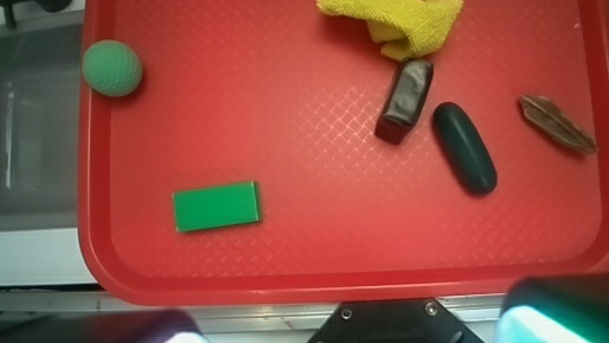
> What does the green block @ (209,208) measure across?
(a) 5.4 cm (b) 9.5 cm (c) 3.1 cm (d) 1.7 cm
c
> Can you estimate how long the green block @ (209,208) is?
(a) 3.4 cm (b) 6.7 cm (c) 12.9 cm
b
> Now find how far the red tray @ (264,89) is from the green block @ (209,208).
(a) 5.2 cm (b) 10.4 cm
b
